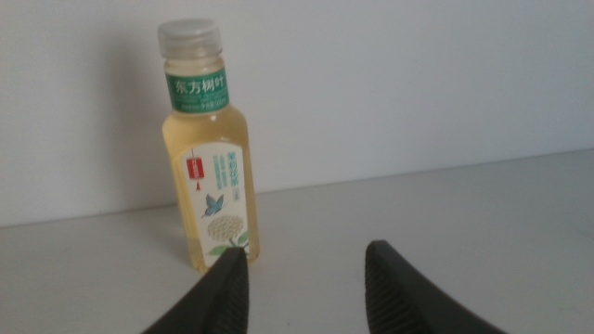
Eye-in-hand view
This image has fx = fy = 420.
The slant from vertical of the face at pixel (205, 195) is 0 deg.
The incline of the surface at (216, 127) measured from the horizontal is 66 deg.
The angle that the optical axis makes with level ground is 30 deg.
